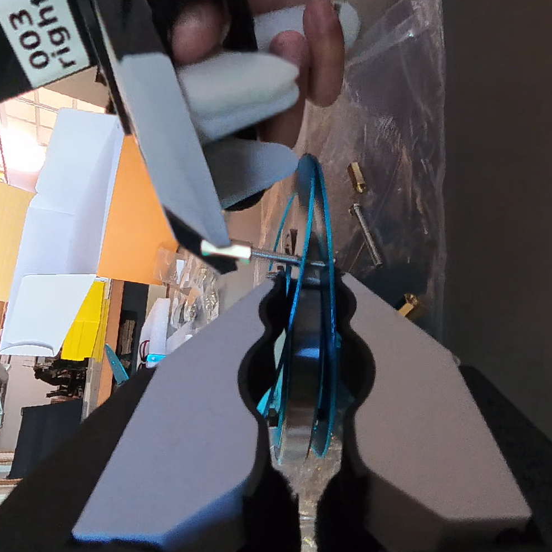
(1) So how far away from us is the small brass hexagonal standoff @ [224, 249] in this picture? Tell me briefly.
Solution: Somewhere near 14.0 cm.
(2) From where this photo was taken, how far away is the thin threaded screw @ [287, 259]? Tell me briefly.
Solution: I'd say 14.0 cm.
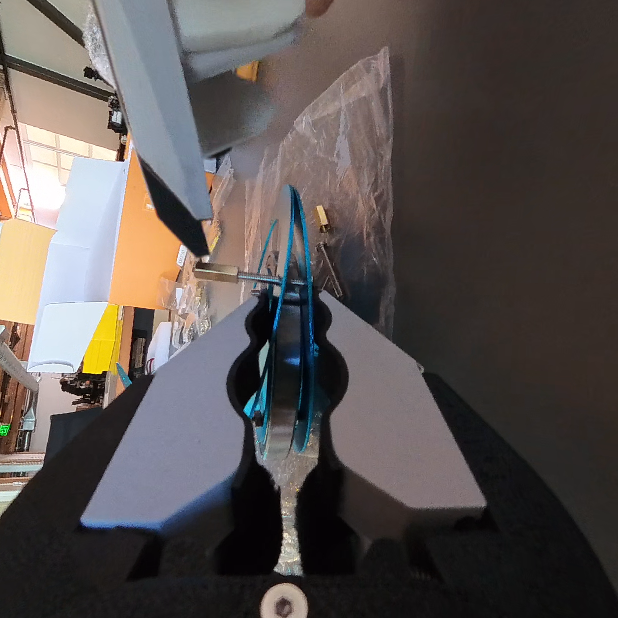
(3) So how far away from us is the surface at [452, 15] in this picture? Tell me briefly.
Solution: Somewhere near 16.0 cm.
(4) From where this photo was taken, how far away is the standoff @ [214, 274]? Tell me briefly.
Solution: I'd say 16.0 cm.
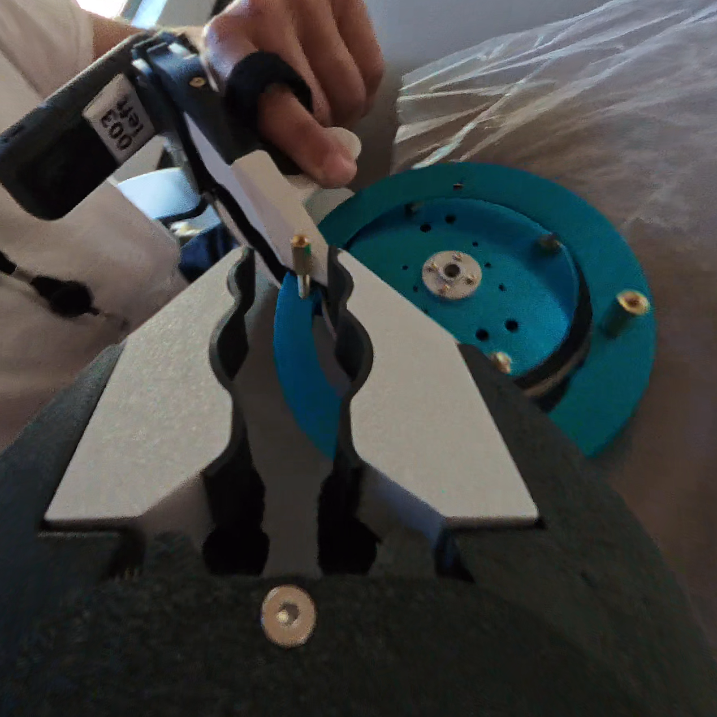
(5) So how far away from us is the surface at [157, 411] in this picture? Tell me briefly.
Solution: Somewhere near 7.6 cm.
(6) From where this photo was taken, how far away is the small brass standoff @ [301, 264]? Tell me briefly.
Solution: I'd say 16.0 cm.
